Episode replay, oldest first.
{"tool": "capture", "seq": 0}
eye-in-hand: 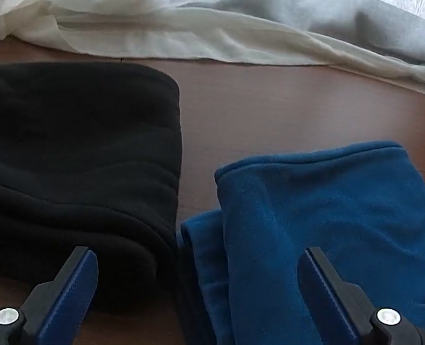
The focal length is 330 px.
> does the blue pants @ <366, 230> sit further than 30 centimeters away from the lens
no
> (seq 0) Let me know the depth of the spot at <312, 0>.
47.3 centimeters
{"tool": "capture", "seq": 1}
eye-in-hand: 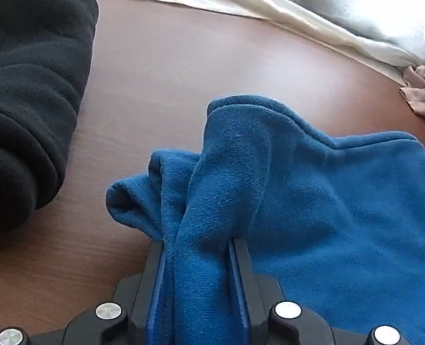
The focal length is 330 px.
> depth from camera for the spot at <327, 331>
7.1 centimeters
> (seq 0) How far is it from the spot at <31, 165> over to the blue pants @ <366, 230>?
23.7 centimeters
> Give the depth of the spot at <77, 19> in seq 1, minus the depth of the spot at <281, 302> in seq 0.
3.7 centimeters
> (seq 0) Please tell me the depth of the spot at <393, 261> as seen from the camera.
19.9 centimeters
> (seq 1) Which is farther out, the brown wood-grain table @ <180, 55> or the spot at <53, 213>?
the brown wood-grain table @ <180, 55>
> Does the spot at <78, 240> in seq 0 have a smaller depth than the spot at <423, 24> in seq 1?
yes
